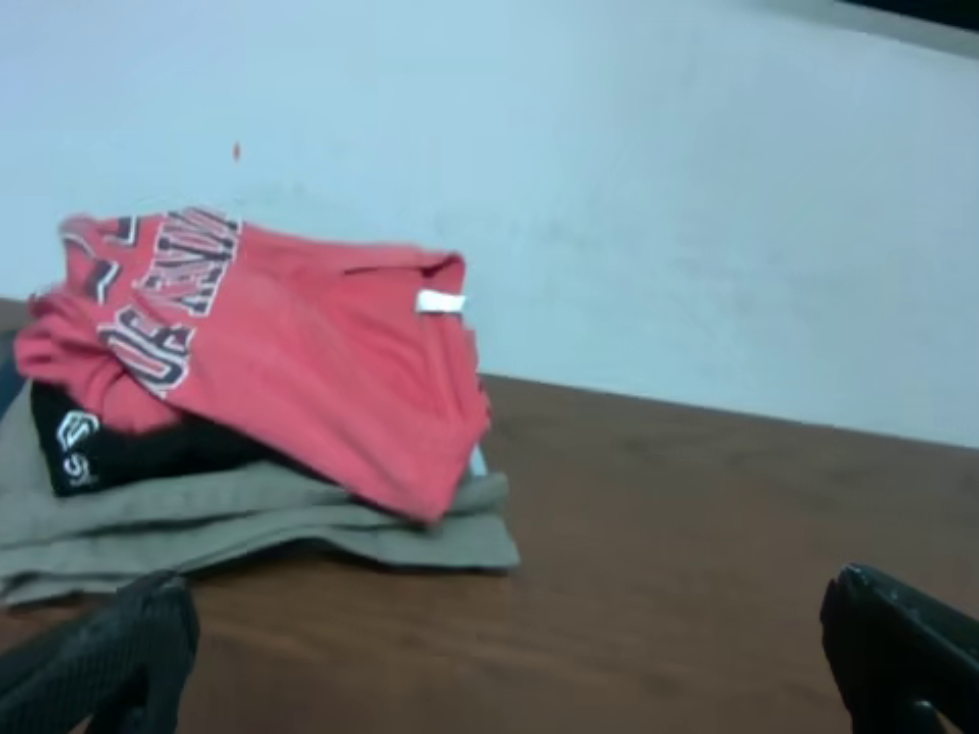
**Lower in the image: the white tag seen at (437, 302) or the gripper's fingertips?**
the gripper's fingertips

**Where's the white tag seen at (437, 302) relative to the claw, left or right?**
left

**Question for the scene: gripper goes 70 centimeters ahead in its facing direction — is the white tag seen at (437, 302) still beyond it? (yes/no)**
no

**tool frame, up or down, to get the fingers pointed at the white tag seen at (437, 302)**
down

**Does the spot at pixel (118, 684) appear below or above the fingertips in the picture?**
below

